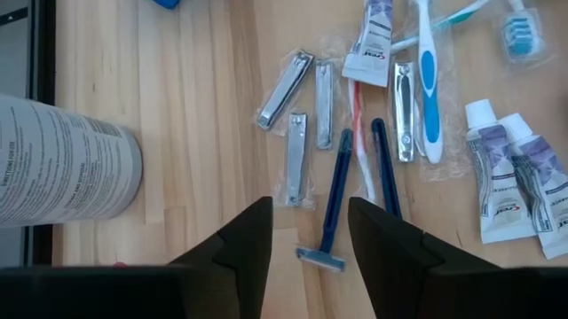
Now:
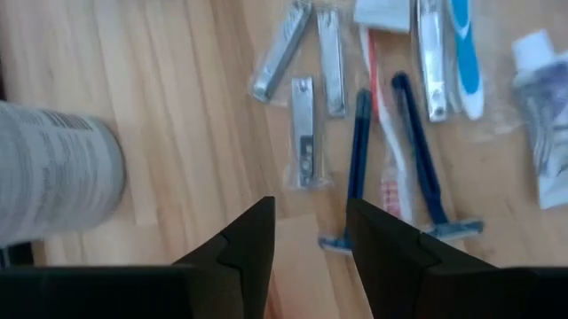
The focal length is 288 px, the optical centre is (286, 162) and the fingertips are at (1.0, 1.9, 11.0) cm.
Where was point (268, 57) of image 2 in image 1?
[274, 94]
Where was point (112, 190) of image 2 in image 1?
[130, 189]
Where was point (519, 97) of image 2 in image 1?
[470, 149]
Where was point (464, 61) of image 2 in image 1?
[429, 116]
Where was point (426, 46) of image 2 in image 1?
[399, 100]
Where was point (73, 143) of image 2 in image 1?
[105, 146]
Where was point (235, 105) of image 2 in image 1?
[242, 131]
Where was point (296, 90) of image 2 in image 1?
[292, 124]
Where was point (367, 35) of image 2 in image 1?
[354, 86]
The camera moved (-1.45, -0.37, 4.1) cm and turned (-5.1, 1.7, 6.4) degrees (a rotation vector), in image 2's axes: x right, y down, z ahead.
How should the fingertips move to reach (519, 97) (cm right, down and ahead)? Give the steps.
In image 1: (470, 149)
Lens distortion: small
With the camera's turn undone = (470, 149) rotated by (5.1, -1.7, -6.4) degrees = (456, 104)
Shift in x = 456 - 519 = -63 px
Pixels from centre = 456 - 286 = 170 px
Depth = (focal length × move right - pixels from centre × move ahead) / shift = (288 × (-1.45) - 170 × 4.1) / (-63) = (-417.6 - 697) / (-63) = -1114.6 / (-63) = 17.7 cm
Right of the camera ≈ 14.5 cm
Down from the camera ≈ -4.0 cm
From the fingertips = (right, down, depth) - fingertips = (14.5, -4.0, 17.7) - (1.0, 1.9, 11.0) = (13.5, -5.9, 6.7) cm
Between the fingers? no
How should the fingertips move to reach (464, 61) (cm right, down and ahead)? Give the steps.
In image 1: (429, 116)
Lens distortion: small
With the camera's turn undone = (429, 116) rotated by (5.1, -1.7, -6.4) degrees = (414, 75)
Shift in x = 414 - 464 = -50 px
Pixels from centre = 414 - 286 = 128 px
Depth = (focal length × move right - pixels from centre × move ahead) / shift = (288 × (-1.45) - 128 × 4.1) / (-50) = (-417.6 - 524.8) / (-50) = -942.4 / (-50) = 18.8 cm
Right of the camera = (x - centre x) × depth / focal length = (464 - 286) × 18.8 / 288 = 11.6 cm
Down from the camera = (y - centre y) × depth / focal length = (61 - 162) × 18.8 / 288 = -6.6 cm
From the fingertips = (right, down, depth) - fingertips = (11.6, -6.6, 18.8) - (1.0, 1.9, 11.0) = (10.6, -8.5, 7.8) cm
Between the fingers? no
